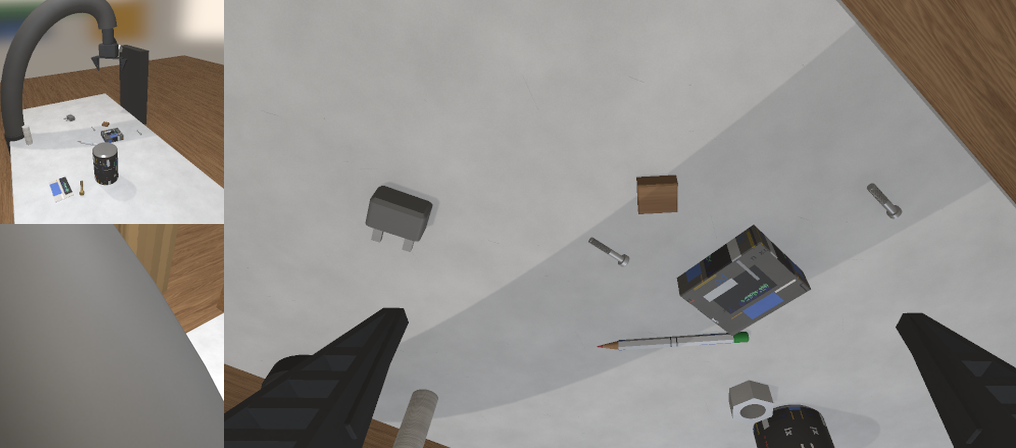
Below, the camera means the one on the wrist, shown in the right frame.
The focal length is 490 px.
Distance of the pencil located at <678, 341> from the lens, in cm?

around 43.4 cm

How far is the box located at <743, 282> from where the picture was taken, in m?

around 0.373 m

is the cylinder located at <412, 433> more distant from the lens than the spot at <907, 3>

no

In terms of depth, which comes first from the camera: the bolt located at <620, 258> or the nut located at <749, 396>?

the bolt

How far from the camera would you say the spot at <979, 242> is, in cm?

around 38.2 cm

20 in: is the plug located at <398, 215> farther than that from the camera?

no

